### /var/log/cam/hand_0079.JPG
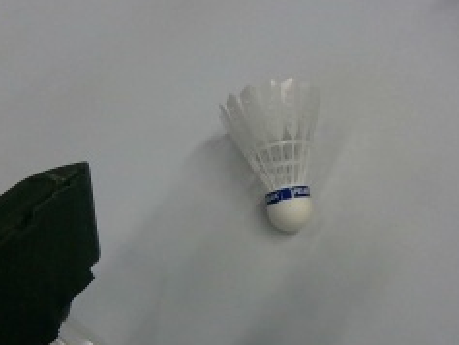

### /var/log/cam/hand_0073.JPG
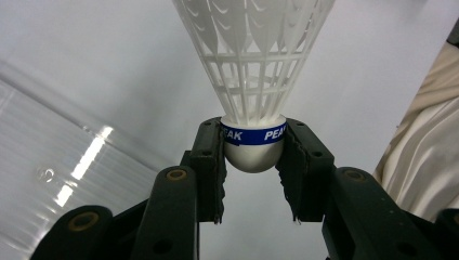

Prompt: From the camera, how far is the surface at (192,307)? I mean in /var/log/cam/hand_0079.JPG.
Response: 9.1 inches

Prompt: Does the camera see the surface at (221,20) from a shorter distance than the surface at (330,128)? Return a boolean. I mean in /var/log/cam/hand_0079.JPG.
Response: false

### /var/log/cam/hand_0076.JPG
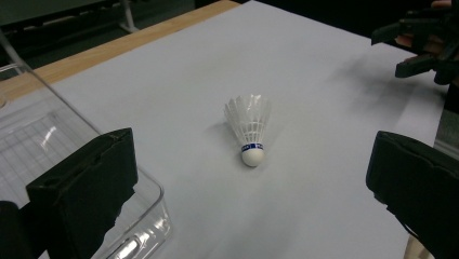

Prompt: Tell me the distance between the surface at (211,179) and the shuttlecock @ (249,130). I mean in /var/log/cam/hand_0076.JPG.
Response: 2.9 inches

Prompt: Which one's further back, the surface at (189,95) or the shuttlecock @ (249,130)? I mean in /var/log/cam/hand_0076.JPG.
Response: the surface at (189,95)

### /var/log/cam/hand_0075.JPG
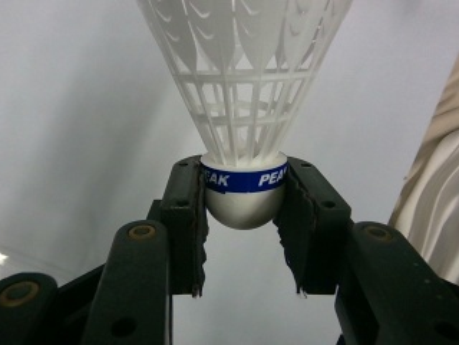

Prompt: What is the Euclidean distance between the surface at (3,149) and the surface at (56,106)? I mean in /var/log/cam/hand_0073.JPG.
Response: 2.6 inches

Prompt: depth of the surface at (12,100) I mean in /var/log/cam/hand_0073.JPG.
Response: 9.5 inches

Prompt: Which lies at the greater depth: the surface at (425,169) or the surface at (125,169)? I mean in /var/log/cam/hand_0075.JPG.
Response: the surface at (425,169)

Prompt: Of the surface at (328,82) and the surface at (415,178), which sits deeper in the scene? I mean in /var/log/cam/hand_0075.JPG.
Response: the surface at (415,178)

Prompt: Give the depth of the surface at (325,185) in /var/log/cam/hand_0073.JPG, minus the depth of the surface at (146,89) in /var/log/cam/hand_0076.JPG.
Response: -11.7 inches

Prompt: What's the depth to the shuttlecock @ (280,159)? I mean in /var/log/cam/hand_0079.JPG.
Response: 9.1 inches

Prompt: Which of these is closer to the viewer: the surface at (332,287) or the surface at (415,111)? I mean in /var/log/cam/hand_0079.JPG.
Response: the surface at (332,287)

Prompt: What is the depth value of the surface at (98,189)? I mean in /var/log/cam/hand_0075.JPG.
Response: 8.8 inches

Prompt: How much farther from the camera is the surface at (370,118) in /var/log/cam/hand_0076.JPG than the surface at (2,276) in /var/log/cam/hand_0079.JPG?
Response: 11.6 inches

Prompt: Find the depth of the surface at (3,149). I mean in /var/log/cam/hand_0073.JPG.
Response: 9.4 inches

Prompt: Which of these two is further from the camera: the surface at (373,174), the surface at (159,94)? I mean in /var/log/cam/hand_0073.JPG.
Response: the surface at (373,174)

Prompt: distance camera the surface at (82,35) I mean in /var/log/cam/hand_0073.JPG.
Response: 9.9 inches

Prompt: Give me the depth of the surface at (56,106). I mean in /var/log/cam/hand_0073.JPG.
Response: 9.7 inches

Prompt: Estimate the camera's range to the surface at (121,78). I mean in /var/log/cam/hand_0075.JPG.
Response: 8.9 inches

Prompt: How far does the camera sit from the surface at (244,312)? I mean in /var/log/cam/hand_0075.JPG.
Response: 9.5 inches

